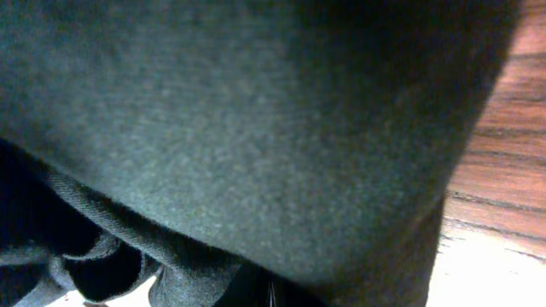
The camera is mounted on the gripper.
At what distance from the camera does point (119,221) appear? I need it in inches. Just the number. 3
Estimate the distance between the camera and point (177,254). I need it in inches. Just the number. 3
camera to point (530,203) distance pls
I need it in inches. Just the number. 2
Which of point (467,263) and point (101,271) is at the greater distance from the camera? point (101,271)
Along the viewing direction, how far away is point (460,269)? I need it in inches. Just the number. 3
